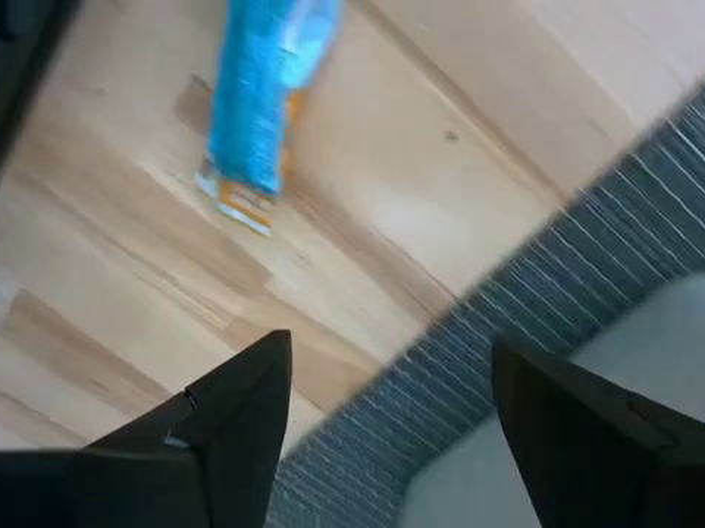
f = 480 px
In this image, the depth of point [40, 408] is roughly 24.6cm.
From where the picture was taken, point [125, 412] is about 24.0cm away.
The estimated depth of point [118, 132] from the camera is 18.2cm.
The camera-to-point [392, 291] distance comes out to 19.4cm.
